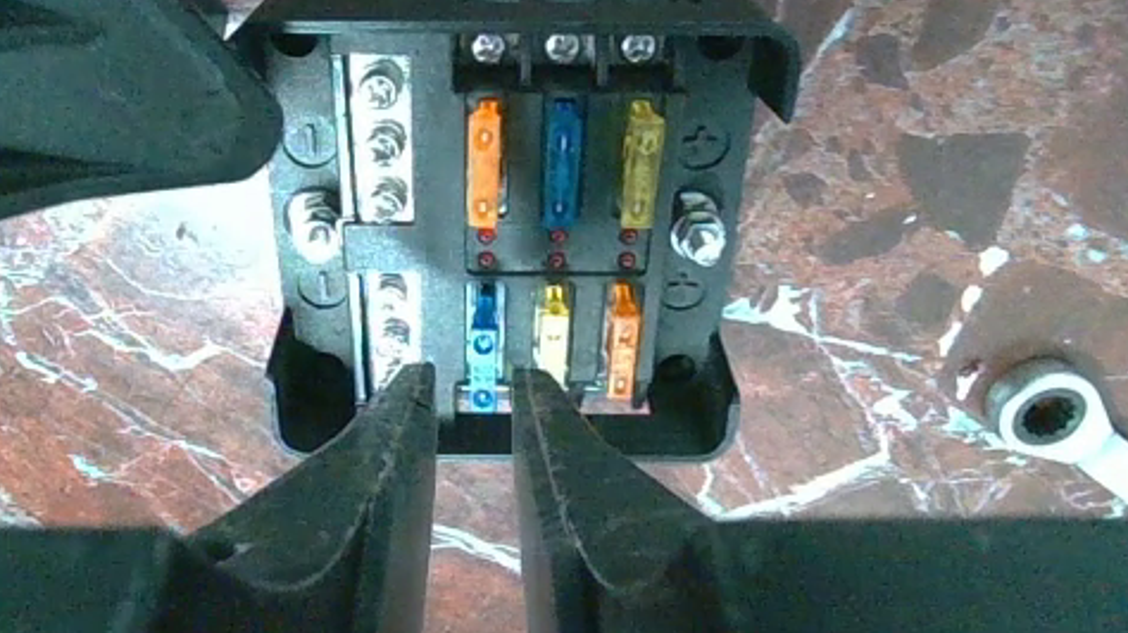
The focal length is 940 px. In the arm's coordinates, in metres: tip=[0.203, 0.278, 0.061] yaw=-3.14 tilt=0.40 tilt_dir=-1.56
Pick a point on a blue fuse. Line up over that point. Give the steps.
Blue fuse: pixel (565, 127)
Going straight down, the gripper lands at: (449, 309)
Error right in the image ≈ 0.019 m
Error up in the image ≈ 0.035 m
Image right, in the arm's axes = (cos(yaw), sin(yaw)) = (cos(-3.14), sin(-3.14)) = (-1.000, -0.002)
Image up, in the arm's axes = (-sin(yaw), cos(yaw)) = (0.002, -1.000)
Move = error right * image right + error up * image up = 0.019 * (-1.000, -0.002) + 0.035 * (0.002, -1.000) = (-0.019, -0.035) m
New position = tip + move = (0.203, 0.278) + (-0.019, -0.035) = (0.184, 0.243) m
Length of the move = sqrt((-0.019)^2 + (-0.035)^2) = 0.040 m
Lined up to begin with (within 0.02 m)? 0.040 >= 0.02, so no
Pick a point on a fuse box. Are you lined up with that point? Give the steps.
Fuse box: pixel (508, 165)
Going straight down, the gripper lands at: (449, 309)
Error right in the image ≈ 0.010 m
Error up in the image ≈ 0.028 m
Image right, in the arm's axes = (cos(yaw), sin(yaw)) = (cos(-3.14), sin(-3.14)) = (-1.000, -0.002)
Image up, in the arm's axes = (-sin(yaw), cos(yaw)) = (0.002, -1.000)
Move = error right * image right + error up * image up = 0.010 * (-1.000, -0.002) + 0.028 * (0.002, -1.000) = (-0.010, -0.028) m
New position = tip + move = (0.203, 0.278) + (-0.010, -0.028) = (0.193, 0.250) m
Length of the move = sqrt((-0.010)^2 + (-0.028)^2) = 0.030 m
Lined up (within 0.02 m)? 0.030 >= 0.02, so no
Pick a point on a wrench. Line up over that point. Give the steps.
Wrench: pixel (1048, 412)
Going straight down, the gripper lands at: (449, 309)
Error right in the image ≈ 0.131 m
Error up in the image ≈ -0.039 m
Image right, in the arm's axes = (cos(yaw), sin(yaw)) = (cos(-3.14), sin(-3.14)) = (-1.000, -0.002)
Image up, in the arm's axes = (-sin(yaw), cos(yaw)) = (0.002, -1.000)
Move = error right * image right + error up * image up = 0.131 * (-1.000, -0.002) + (-0.039) * (0.002, -1.000) = (-0.131, 0.039) m
New position = tip + move = (0.203, 0.278) + (-0.131, 0.039) = (0.072, 0.317) m
Length of the move = sqrt((-0.131)^2 + 0.039^2) = 0.137 m
Lined up to begin with (within 0.02 m)? 0.137 >= 0.02, so no
